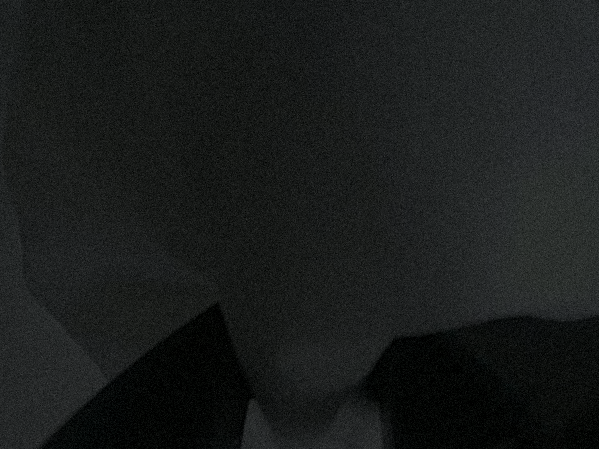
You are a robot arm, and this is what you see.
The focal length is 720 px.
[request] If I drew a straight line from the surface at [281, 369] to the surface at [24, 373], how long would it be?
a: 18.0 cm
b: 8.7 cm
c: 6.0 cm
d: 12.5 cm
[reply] a
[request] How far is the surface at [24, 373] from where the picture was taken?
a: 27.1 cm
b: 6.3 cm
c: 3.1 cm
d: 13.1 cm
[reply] a
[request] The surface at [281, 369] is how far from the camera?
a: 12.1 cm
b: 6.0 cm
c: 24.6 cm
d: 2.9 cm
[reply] a
